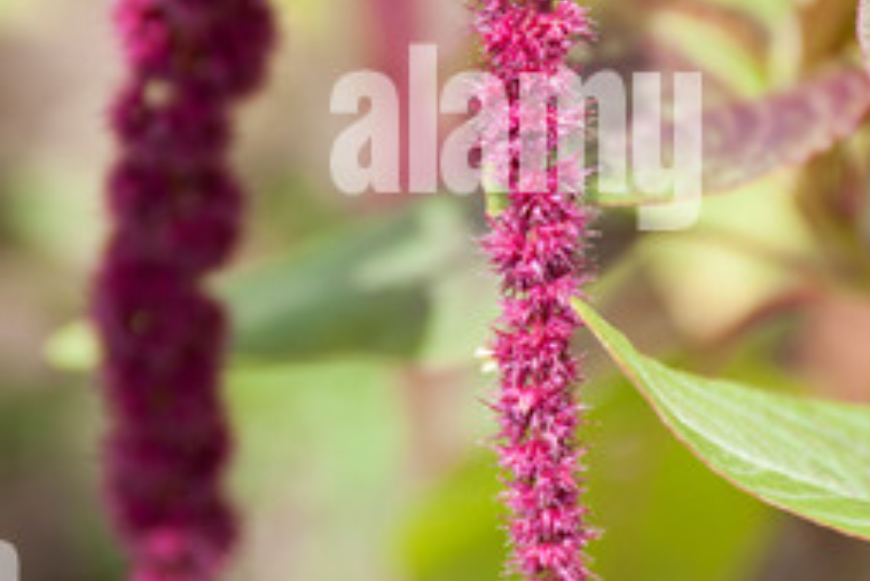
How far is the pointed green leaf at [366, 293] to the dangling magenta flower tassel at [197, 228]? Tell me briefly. approx 58 millimeters
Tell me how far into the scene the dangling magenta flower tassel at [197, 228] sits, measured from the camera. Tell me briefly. The camera is 536 millimeters from the dangling magenta flower tassel at [197, 228].
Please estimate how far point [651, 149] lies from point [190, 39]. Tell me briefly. Around 82 millimeters.
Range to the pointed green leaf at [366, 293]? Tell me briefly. I'd say 585 millimeters.
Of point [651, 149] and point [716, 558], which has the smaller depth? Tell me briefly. Point [651, 149] is in front.
